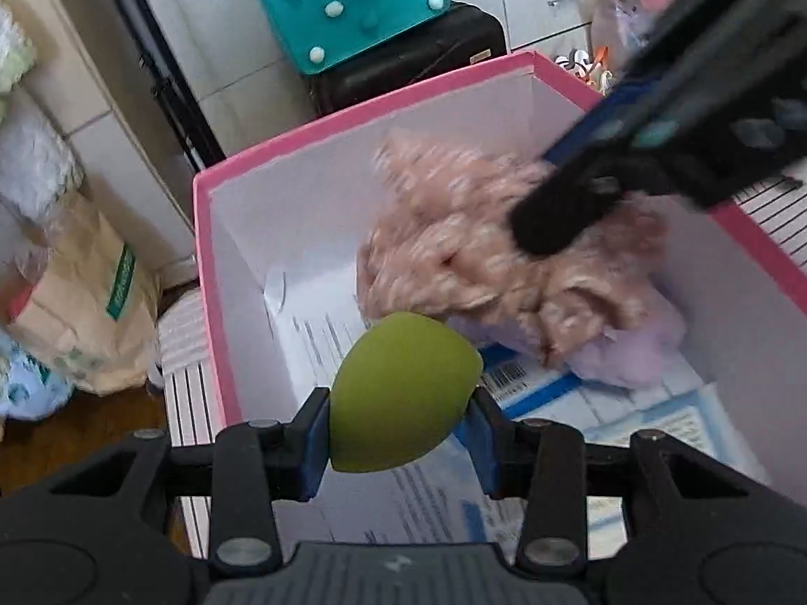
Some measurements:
Between the box seen at (284, 213) and the green egg-shaped sponge, which is at greater depth?
(1) the box
(2) the green egg-shaped sponge
Answer:
1
need width of the green egg-shaped sponge
(1) 0.7in
(2) 1.4in
Answer:
2
The green egg-shaped sponge seen at (405, 382) from the box seen at (284, 213), distance?
(1) 1.7in
(2) 7.0in
(3) 0.8in
(4) 3.5in
Answer:
2
